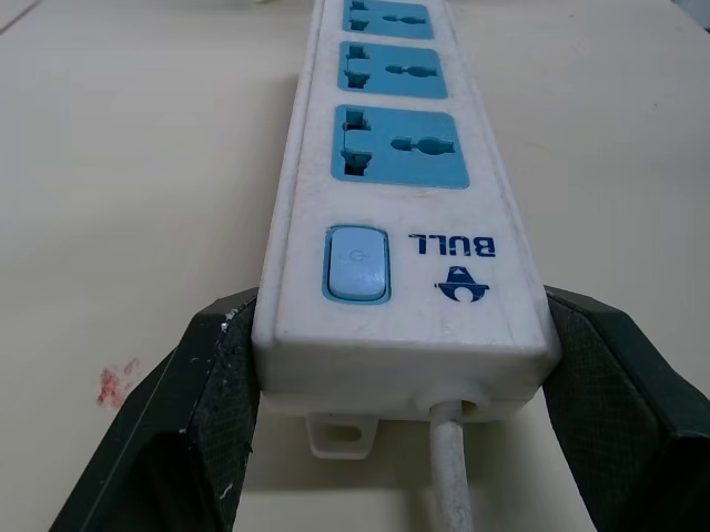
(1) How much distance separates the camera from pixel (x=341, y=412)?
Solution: 8.9 cm
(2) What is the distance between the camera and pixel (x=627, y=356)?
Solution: 6.5 cm
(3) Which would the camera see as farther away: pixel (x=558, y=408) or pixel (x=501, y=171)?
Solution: pixel (x=501, y=171)
